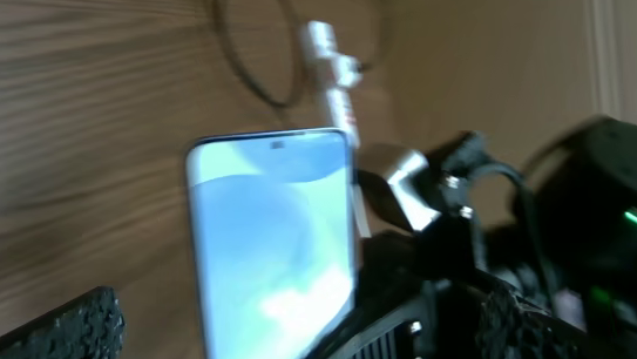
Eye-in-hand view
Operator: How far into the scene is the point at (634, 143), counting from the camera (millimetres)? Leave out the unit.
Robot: 206
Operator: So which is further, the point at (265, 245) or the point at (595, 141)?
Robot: point at (595, 141)
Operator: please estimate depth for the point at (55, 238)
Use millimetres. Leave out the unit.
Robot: 243
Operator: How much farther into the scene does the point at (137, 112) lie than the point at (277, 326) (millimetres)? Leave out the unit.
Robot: 132
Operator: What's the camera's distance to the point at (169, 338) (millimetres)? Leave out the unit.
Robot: 313
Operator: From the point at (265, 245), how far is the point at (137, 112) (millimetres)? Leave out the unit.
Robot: 206
